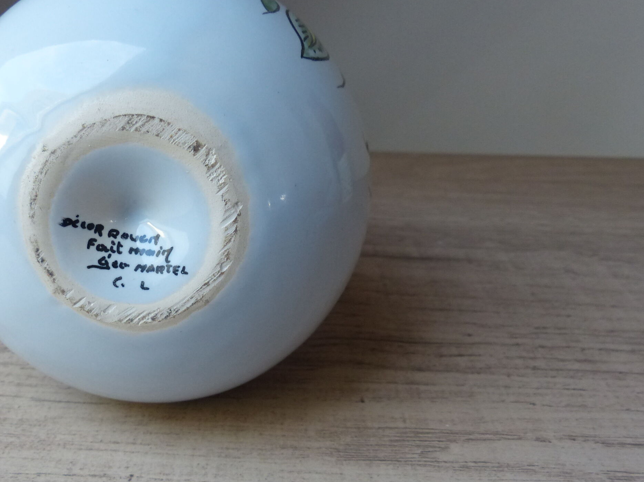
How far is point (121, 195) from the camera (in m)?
0.136
